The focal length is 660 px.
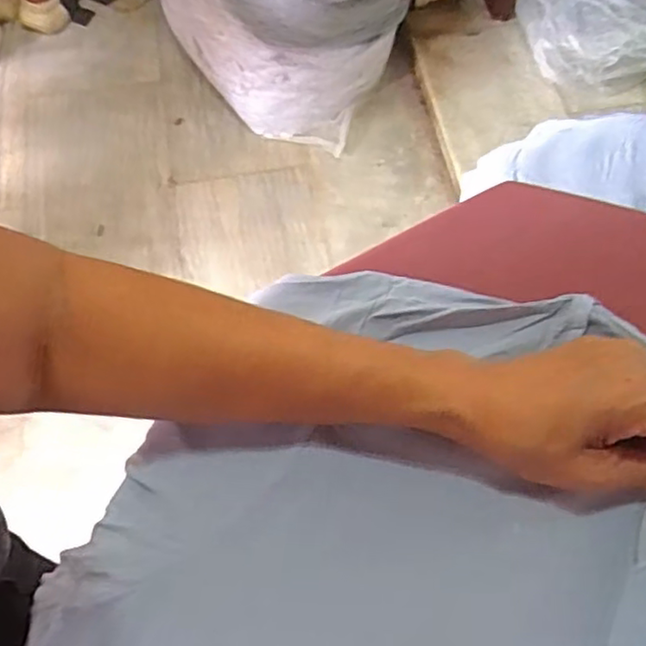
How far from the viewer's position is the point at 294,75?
136.7 cm

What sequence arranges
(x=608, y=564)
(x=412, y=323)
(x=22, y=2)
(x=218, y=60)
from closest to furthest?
(x=608, y=564), (x=412, y=323), (x=218, y=60), (x=22, y=2)

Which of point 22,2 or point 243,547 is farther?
point 22,2

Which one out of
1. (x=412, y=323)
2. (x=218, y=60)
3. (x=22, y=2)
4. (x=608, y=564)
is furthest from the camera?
(x=22, y=2)

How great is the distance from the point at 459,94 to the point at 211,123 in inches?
22.22

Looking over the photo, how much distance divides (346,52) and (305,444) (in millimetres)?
1186

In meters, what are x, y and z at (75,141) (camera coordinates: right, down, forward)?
(-0.544, -0.403, 1.478)

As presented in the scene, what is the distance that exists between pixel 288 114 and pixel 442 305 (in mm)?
1120

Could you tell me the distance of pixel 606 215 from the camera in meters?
0.407

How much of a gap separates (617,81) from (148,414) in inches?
57.36

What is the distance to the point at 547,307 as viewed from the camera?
364 millimetres

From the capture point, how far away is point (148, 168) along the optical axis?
1.476 m

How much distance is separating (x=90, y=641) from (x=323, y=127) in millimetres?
1278

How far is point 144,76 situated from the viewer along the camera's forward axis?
1477 millimetres

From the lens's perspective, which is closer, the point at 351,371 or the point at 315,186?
the point at 351,371

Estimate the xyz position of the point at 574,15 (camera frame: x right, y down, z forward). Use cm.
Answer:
(54.8, -67.1, 135.2)

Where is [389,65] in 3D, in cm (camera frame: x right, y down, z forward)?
(15.9, -61.4, 152.0)

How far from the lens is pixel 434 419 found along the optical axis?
1.032 feet

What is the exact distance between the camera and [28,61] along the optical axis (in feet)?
5.082

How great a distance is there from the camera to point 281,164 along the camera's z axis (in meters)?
1.438

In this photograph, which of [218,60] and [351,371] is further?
[218,60]

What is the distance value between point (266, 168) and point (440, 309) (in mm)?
1131

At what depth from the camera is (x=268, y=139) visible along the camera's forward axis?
1.466m
